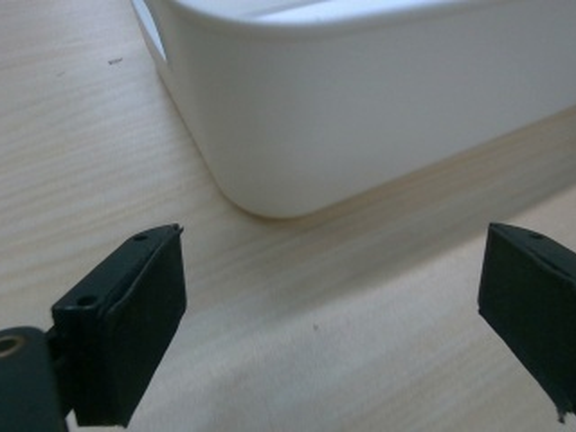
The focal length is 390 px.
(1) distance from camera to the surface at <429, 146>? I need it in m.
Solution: 0.167 meters.
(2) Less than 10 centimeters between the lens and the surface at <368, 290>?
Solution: No.
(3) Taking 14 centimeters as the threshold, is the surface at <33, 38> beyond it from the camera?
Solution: Yes.
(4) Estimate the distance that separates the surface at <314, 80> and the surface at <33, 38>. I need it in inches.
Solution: 10.2 inches.
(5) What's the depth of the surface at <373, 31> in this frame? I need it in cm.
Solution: 8.3 centimeters.
